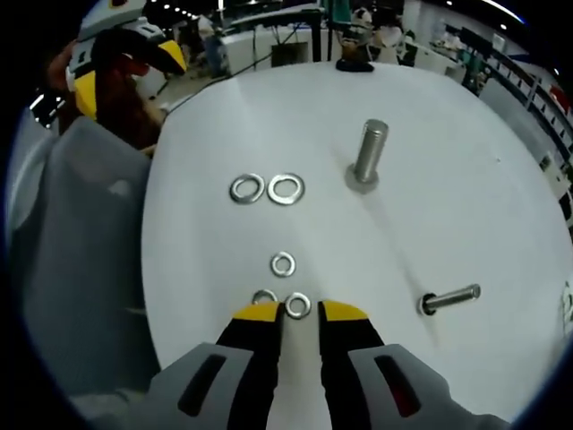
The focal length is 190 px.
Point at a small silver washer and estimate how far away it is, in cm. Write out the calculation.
Pixel: (287, 176)
Edge pixels: (268, 189), (304, 189)
Size in the image = 304 - 268 = 36 px
True size ≈ 3.5 cm
Distance from the camera = focal length · true size / size in the image = 190 · 3.5 / 36 = 18.5 cm
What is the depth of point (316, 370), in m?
0.10
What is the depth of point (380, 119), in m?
0.23
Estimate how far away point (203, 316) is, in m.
0.12
